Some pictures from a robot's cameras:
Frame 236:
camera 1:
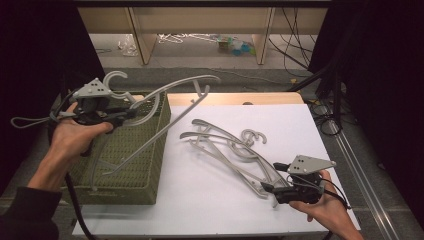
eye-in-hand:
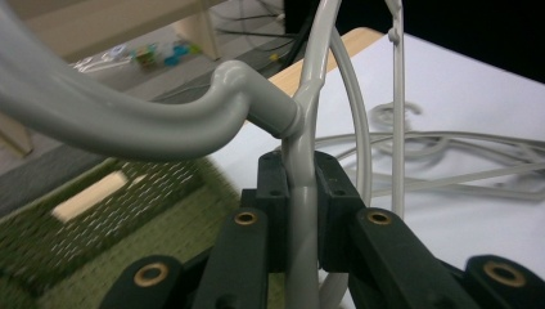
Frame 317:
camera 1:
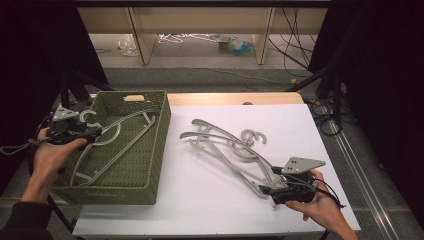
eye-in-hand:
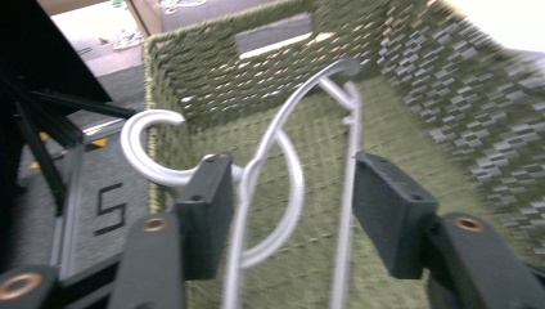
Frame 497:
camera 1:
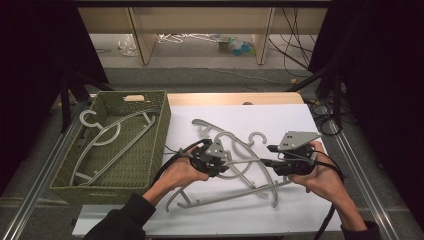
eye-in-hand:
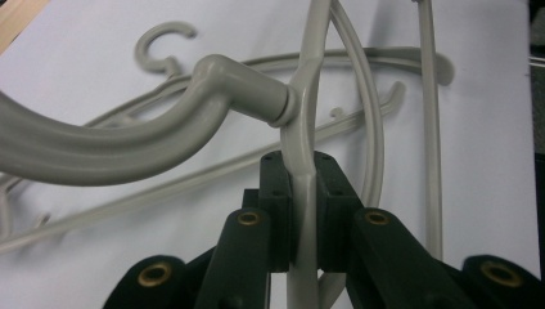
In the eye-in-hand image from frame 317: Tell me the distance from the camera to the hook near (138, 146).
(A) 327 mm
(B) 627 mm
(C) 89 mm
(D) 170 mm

D

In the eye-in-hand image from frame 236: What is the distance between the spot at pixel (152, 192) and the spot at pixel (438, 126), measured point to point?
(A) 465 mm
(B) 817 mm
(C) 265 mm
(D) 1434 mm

A

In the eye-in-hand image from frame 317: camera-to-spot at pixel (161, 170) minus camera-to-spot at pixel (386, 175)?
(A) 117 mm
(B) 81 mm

B

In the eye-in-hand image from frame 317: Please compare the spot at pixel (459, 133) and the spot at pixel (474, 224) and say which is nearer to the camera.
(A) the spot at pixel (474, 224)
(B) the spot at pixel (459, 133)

A

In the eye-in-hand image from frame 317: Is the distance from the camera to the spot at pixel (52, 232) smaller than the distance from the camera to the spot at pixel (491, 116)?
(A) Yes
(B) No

B

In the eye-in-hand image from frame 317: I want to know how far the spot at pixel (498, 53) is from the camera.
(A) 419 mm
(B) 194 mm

B

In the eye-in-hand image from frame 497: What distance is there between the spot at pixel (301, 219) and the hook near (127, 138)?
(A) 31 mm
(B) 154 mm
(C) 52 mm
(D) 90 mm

C

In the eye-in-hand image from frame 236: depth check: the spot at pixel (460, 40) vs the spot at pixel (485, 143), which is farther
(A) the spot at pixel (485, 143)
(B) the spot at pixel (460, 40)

B

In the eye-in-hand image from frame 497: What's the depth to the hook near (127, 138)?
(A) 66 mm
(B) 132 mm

A

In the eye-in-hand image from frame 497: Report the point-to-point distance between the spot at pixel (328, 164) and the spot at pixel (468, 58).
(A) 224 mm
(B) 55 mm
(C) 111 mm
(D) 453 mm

A

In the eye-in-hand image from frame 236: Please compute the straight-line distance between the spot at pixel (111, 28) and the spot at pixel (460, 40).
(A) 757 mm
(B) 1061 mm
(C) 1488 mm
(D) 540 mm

C

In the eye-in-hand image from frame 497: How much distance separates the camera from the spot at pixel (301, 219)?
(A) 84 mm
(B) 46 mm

A

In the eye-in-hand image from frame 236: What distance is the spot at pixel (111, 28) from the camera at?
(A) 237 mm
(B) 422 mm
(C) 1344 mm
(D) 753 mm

C

